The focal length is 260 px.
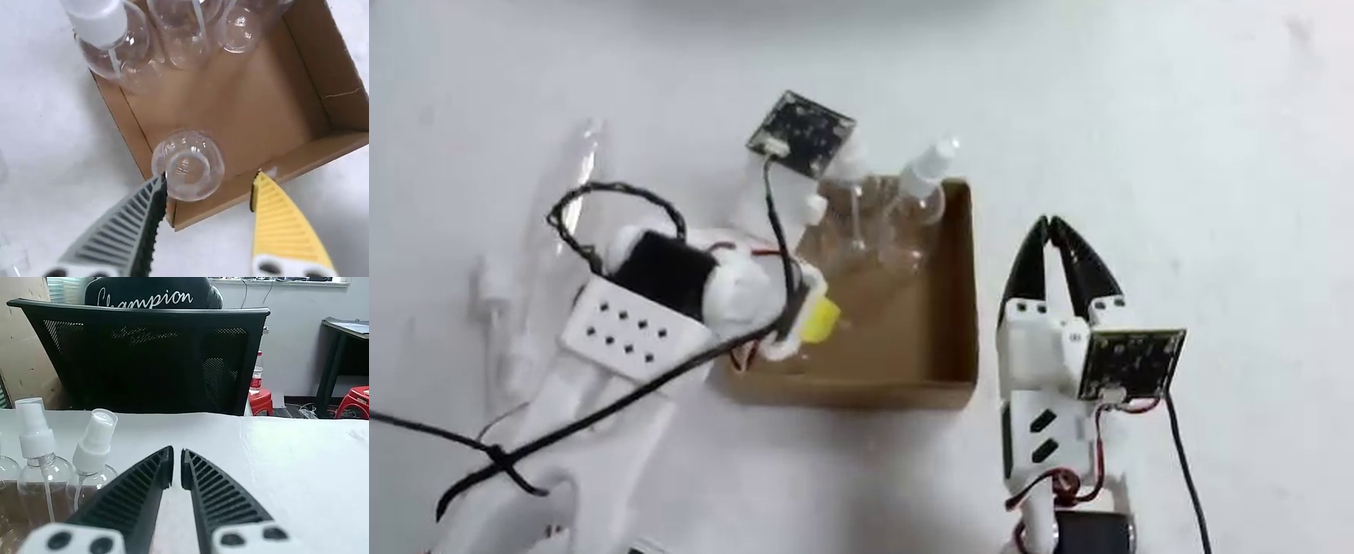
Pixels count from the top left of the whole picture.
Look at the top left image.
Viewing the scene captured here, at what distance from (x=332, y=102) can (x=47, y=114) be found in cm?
24.3

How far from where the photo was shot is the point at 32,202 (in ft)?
0.760

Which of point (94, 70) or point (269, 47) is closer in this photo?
point (94, 70)

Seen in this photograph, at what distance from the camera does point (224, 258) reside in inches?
9.01

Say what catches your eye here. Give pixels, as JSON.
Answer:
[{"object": "clear bottle", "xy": [187, 165]}]

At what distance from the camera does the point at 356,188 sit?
8.96 inches

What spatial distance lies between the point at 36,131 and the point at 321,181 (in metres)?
0.254

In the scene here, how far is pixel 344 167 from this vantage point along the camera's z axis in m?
0.228

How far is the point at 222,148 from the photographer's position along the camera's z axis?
228 mm

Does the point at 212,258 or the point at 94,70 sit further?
the point at 212,258

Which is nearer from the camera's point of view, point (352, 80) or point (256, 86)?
point (352, 80)

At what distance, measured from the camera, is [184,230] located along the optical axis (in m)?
0.229

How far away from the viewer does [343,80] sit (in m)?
0.187

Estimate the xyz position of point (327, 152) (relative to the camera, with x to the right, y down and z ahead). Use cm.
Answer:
(10.3, 1.0, 18.8)

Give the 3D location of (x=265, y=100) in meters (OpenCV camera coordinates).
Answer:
(0.071, -0.033, 0.228)

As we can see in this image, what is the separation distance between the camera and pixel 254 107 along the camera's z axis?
0.228 m

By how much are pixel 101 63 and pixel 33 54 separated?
129 millimetres

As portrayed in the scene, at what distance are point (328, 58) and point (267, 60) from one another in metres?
0.050
